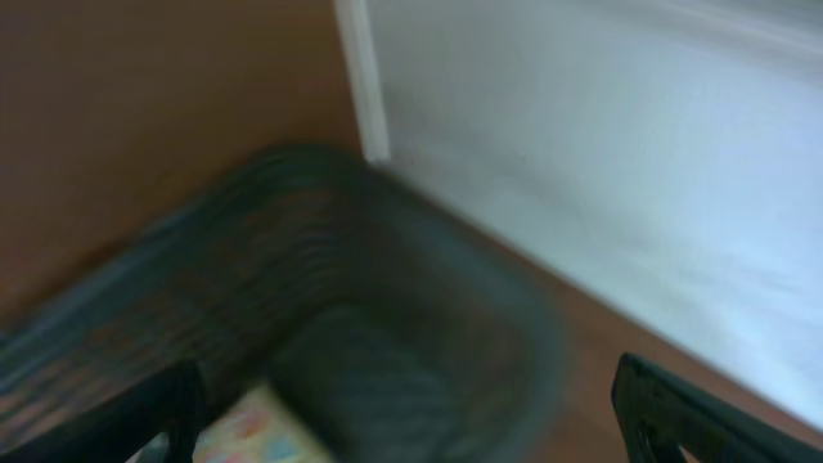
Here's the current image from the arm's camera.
Question: tool tip to the dark grid-walled bin located at (310, 283), distance please
No need to be exact.
Answer: Around 17 inches to the dark grid-walled bin located at (310, 283).

